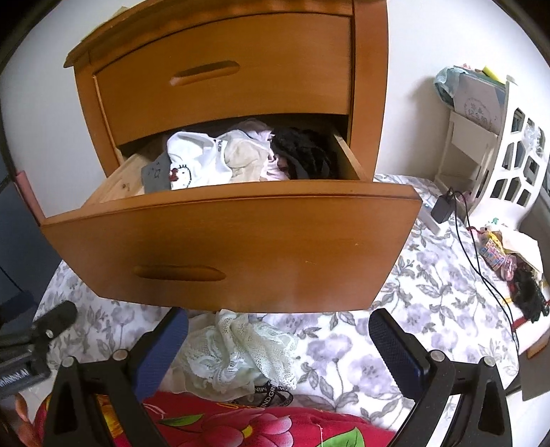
Prompt: Is the wooden nightstand at (237, 101) nearer the camera than the red flowered blanket at (255, 430) is? (yes/no)
Response: no

Prompt: distance camera the white garment at (198, 158)
In cm, please. No need to be exact. Answer in a sentence.
Response: I'd estimate 28 cm.

Prompt: Measure how far the white garment at (198, 158) and the red flowered blanket at (255, 430) are from each other. In cm, please. No need to be exact. Tell me briefly.
Response: roughly 31 cm

Prompt: How long would a straight line from the point at (446, 314) to the wooden nightstand at (237, 101) be in cm? No need to be exact. Tell me briefly.
Response: Around 50 cm.

Prompt: Of the point at (436, 291) and the point at (256, 204), which has the smaller depth? Tell me briefly.
Response: Looks like the point at (256, 204).

Prompt: Which sits closer to the camera, the point at (446, 314) or the point at (197, 280), in this frame? Answer in a sentence.
Response: I'd say the point at (197, 280).

Prompt: Can you estimate how far the point at (342, 177) is from the point at (159, 103) in cm? No need to be exact. Answer in a sentence.
Response: My estimate is 28 cm.

Prompt: Let me know the depth of the point at (261, 200). In cm, please. No need to be exact. Tell me briefly.
Response: 12 cm, roughly.

